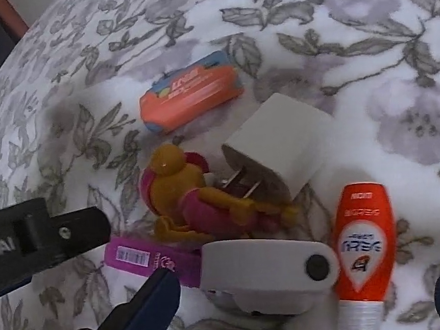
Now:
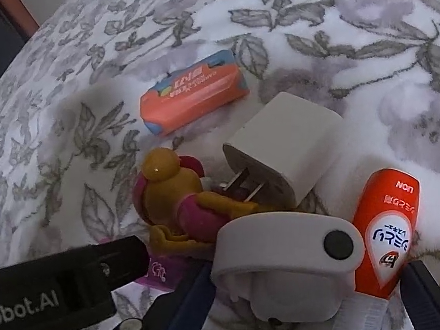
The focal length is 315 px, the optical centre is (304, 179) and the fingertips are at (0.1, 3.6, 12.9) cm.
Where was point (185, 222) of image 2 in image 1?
[187, 215]
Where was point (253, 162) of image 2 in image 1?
[251, 162]
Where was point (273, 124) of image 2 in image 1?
[267, 125]
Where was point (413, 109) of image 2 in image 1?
[400, 105]
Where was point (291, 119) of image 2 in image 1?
[284, 120]
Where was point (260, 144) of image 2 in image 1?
[256, 145]
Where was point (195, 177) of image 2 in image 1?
[199, 172]
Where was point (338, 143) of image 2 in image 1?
[329, 141]
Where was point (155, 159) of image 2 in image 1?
[163, 154]
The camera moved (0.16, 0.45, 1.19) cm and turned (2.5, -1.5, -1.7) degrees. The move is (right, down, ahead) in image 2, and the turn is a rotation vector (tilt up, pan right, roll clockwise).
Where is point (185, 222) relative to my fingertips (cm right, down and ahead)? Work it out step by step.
Match in image 1: (187, 215)
Lens distortion: too large to triangulate
Estimated depth ≈ 12.0 cm
Right of the camera ≈ -4.8 cm
Down from the camera ≈ 1.8 cm
From the fingertips = (right, down, depth) - fingertips = (-4.8, 1.8, 12.0) - (0.1, 3.6, 12.9) = (-4.9, -1.8, -0.9) cm
Would the fingertips close on that exact spot? no
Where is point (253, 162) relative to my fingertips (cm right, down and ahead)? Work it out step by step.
Match in image 1: (251, 162)
Lens distortion: small
Without the rotation = (251, 162) rotated by (-2.5, 1.5, 1.7) degrees = (260, 174)
Parallax in y = 174 - 162 = 12 px
Pixels from centre = 174 - 179 = -5 px
Depth = (focal length * move down - pixels from centre * move ahead) / parallax = (315 * 0.45 - (-5) * 1.19) / 12 = (141.75 - (-5.95)) / 12 = 147.7 / 12 = 12.3 cm
Right of the camera = (x - centre x) * depth / focal length = (253 - 304) * 12.3 / 315 = -2.0 cm
Down from the camera = (y - centre y) * depth / focal length = (162 - 179) * 12.3 / 315 = -0.7 cm
From the fingertips = (right, down, depth) - fingertips = (-2.0, -0.7, 12.3) - (0.1, 3.6, 12.9) = (-2.1, -4.3, -0.6) cm
Would the fingertips close on that exact spot? no
